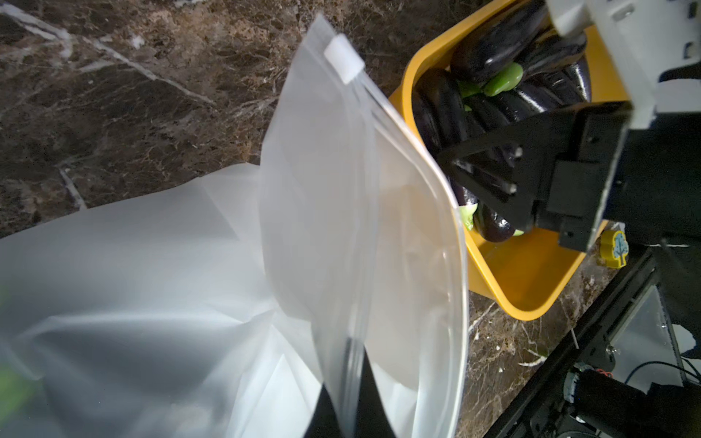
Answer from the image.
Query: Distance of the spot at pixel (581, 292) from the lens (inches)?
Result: Maybe 14.9 in.
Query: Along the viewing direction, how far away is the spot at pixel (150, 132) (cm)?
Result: It's about 18.5 cm away.
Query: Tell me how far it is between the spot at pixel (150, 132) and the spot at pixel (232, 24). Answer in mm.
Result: Looks like 109 mm.
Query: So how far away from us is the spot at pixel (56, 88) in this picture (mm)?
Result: It's roughly 166 mm from the lens.
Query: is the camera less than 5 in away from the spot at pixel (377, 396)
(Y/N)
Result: Y
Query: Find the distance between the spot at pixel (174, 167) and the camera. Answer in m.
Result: Its depth is about 0.189 m.
